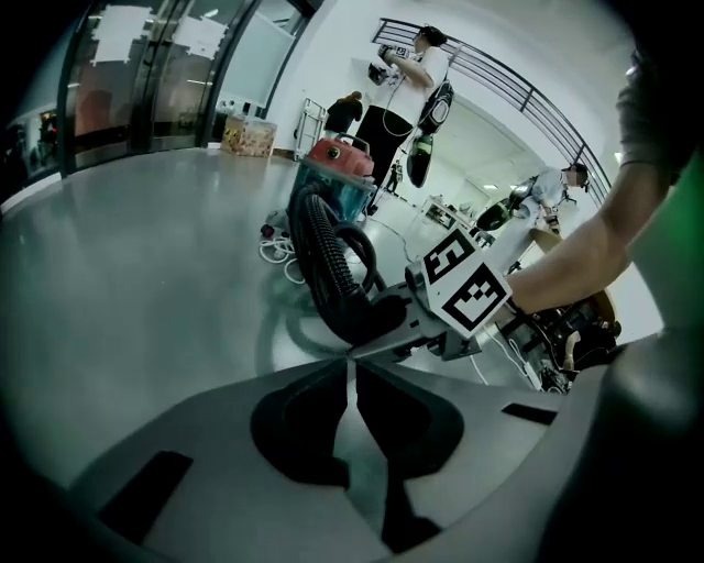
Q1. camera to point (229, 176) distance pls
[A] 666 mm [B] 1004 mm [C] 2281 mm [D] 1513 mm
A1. B

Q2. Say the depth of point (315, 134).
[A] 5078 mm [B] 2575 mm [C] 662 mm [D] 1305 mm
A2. B

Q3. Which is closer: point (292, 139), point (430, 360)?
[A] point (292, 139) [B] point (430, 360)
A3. B

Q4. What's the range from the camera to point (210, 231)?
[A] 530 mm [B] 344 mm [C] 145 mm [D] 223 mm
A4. A

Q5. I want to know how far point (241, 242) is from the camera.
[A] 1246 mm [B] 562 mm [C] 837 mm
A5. B

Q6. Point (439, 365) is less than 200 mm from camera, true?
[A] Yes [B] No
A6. B

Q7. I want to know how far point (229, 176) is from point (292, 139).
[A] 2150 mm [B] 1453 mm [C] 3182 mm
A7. A

